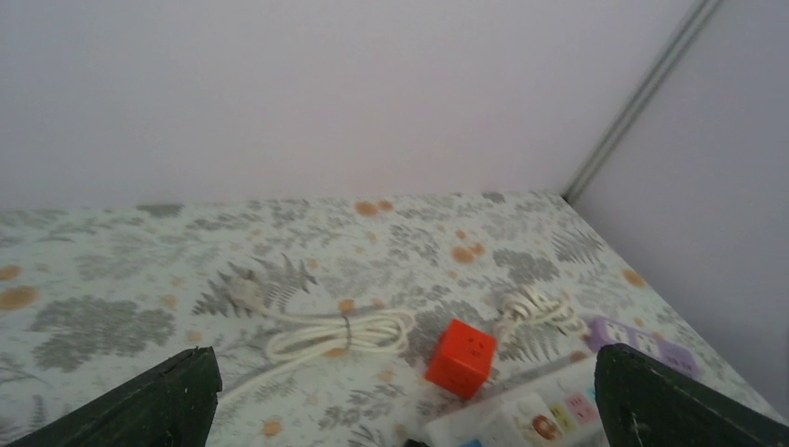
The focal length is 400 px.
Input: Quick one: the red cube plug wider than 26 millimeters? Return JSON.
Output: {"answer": true}
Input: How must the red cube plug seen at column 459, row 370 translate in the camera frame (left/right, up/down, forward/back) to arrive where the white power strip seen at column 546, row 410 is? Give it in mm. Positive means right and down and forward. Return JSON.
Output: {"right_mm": 79, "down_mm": 20, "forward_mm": -54}
